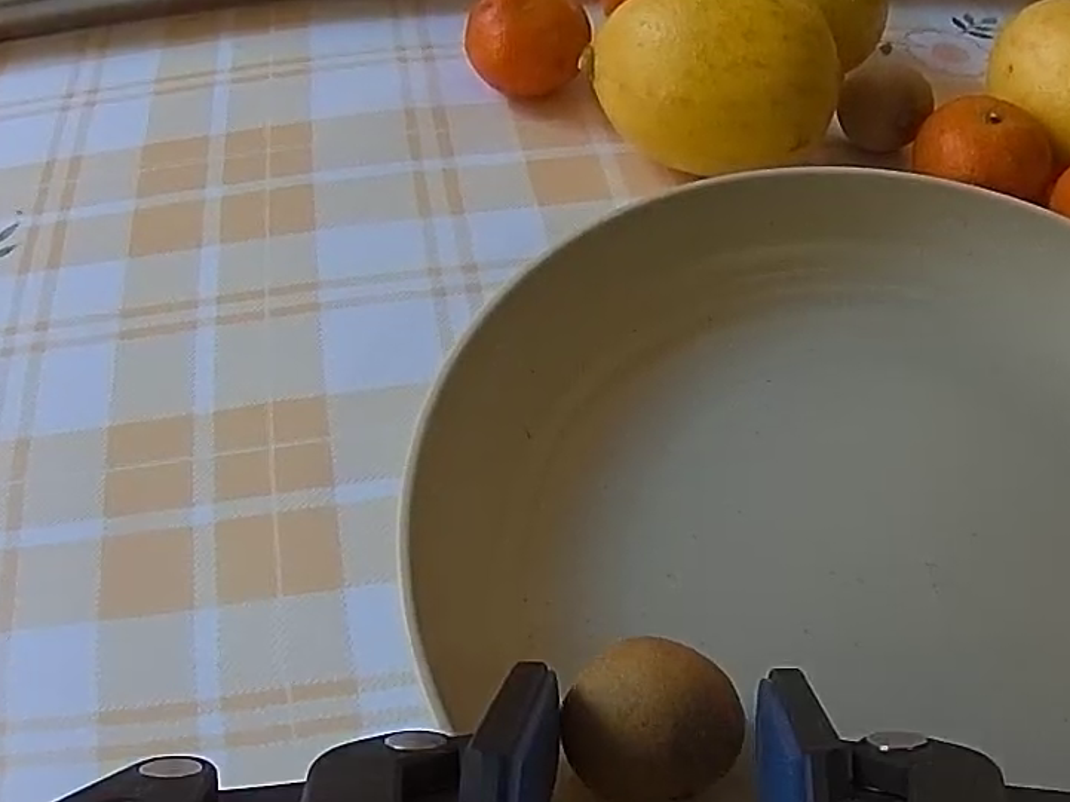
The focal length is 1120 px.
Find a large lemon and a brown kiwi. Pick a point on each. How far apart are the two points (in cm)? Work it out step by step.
Large lemon: at (716, 70), depth ~ 25.5 cm
Brown kiwi: at (650, 713), depth ~ 14.7 cm
Offset in the image plane ~ 12.4 cm
Depth offset = 25.5 - 14.7 = 10.8 cm
Straight-line distance = sqrt(offset in the image plane**2 + depth offset**2) = sqrt(12.4**2 + 10.8**2) = 16.4 cm
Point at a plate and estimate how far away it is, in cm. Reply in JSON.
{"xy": [880, 432], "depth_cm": 23.2}
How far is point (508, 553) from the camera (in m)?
0.194
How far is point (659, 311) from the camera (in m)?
0.236
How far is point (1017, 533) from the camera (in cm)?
21.9
